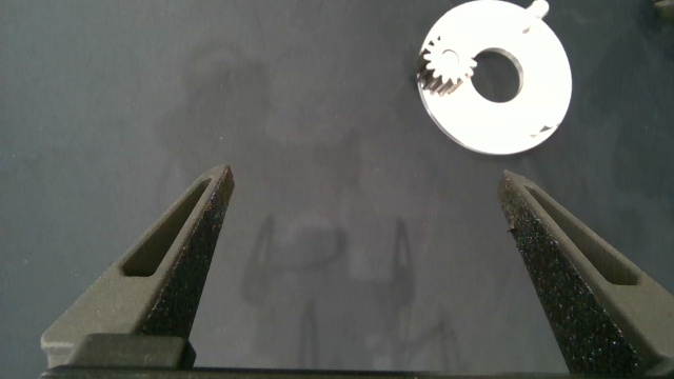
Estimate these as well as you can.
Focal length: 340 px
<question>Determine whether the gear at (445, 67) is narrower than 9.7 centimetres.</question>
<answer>Yes.</answer>
